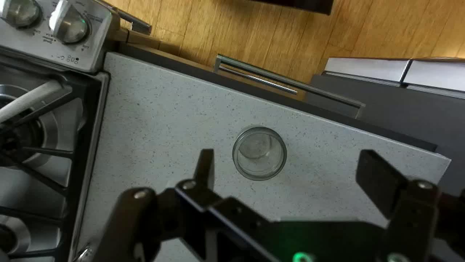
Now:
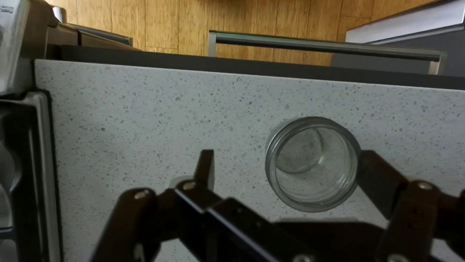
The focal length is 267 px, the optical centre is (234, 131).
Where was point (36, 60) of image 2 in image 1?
[107, 53]
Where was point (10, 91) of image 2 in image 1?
[91, 70]
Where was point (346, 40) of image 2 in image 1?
[326, 66]
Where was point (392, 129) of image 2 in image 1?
[314, 144]
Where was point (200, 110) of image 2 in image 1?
[201, 106]
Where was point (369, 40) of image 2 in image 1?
[342, 72]
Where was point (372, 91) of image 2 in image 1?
[307, 119]
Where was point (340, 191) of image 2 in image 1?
[271, 172]
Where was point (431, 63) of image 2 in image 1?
[355, 108]
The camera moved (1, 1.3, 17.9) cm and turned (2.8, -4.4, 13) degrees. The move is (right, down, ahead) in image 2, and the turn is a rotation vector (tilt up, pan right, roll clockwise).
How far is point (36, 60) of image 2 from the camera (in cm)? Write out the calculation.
In image 1: (107, 53)
Lens distortion: small
Corrected for the turn = (107, 53) rotated by (-2.8, 4.4, -13) degrees = (120, 96)
Shift in x = 120 - 36 = 84 px
Pixels from centre = 120 - 234 = -114 px
Depth = (focal length · move right - pixels from centre · move ahead) / shift = (267 · 1 - (-114) · 17.9) / 84 = (267 - (-2040.6)) / 84 = 2307.6 / 84 = 27.5 cm
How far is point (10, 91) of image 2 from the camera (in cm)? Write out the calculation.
In image 1: (91, 70)
Lens distortion: small
Corrected for the turn = (91, 70) rotated by (-2.8, 4.4, -13) degrees = (109, 115)
Shift in x = 109 - 10 = 99 px
Pixels from centre = 109 - 234 = -125 px
Depth = (focal length · move right - pixels from centre · move ahead) / shift = (267 · 1 - (-125) · 17.9) / 99 = (267 - (-2237.5)) / 99 = 2504.5 / 99 = 25.3 cm
